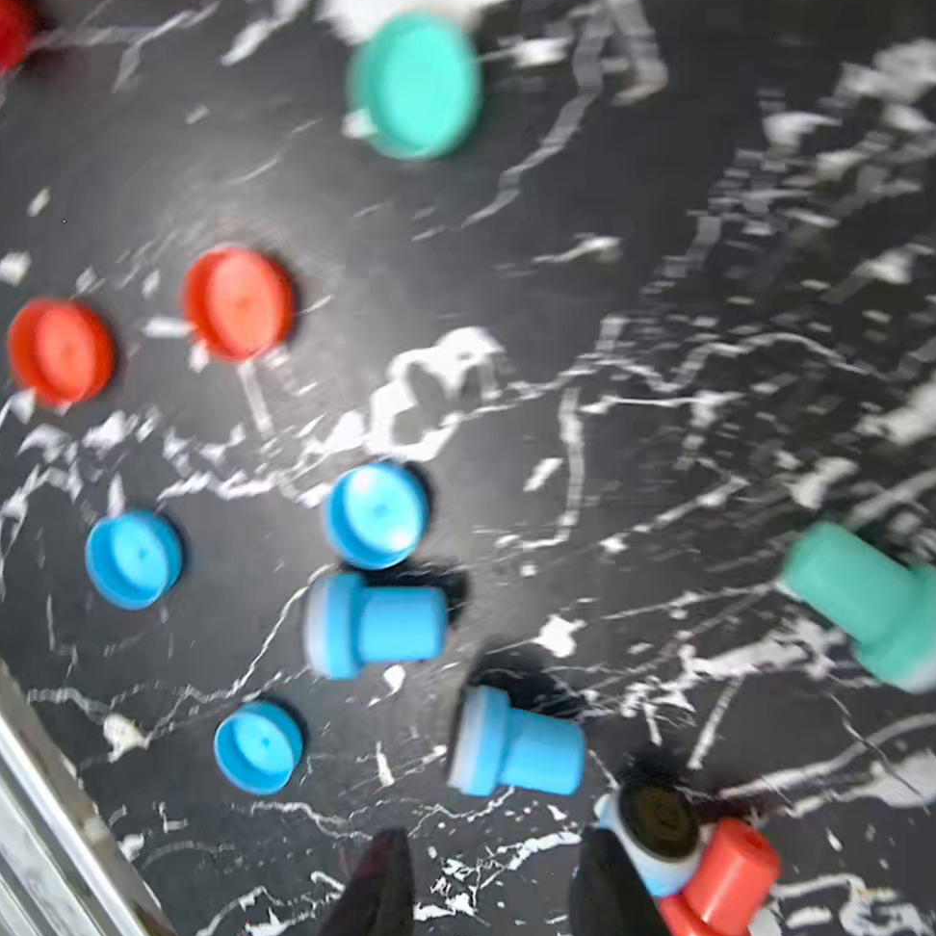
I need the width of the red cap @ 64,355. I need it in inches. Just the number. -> 1.2
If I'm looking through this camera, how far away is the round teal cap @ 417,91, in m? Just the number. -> 0.147
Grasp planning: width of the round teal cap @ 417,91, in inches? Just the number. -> 1.2
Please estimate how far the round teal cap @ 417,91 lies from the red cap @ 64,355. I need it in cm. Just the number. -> 12.0
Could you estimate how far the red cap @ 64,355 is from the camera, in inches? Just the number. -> 7.2
